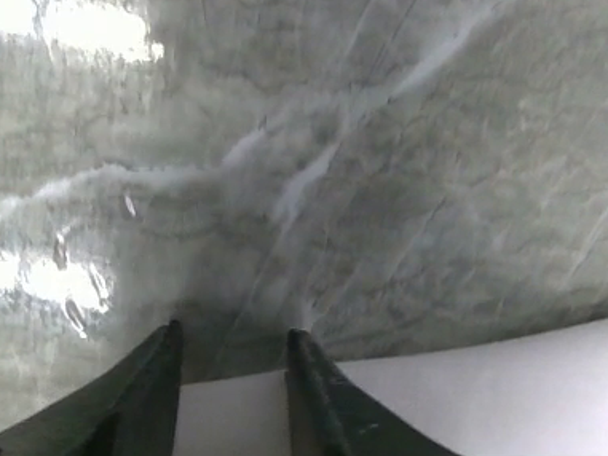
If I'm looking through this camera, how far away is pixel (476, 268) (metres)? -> 0.16 metres
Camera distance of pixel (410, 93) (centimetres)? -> 14 centimetres
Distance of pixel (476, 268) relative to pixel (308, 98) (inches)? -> 2 inches
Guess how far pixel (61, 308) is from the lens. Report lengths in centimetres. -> 14 centimetres
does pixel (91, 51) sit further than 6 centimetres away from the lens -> yes
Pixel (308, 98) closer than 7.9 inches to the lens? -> yes
